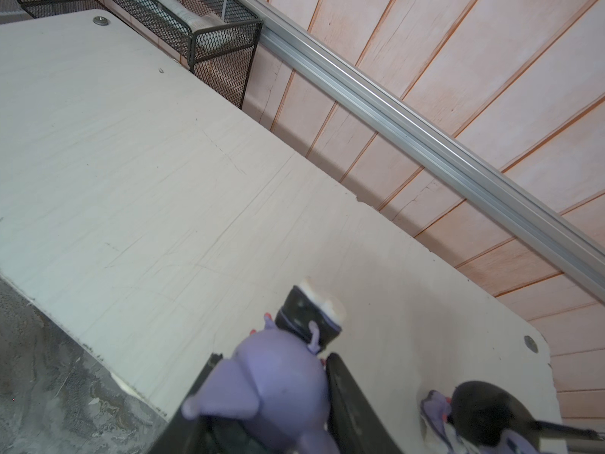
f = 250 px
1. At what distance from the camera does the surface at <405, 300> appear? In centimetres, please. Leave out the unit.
20.2
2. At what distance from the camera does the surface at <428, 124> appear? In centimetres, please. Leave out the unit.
31.2
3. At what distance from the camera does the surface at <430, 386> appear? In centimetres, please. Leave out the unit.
17.4
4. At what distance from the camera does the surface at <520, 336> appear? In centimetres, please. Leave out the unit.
23.3
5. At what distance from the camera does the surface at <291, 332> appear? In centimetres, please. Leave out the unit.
8.8
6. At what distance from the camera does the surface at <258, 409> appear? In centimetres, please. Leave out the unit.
6.7
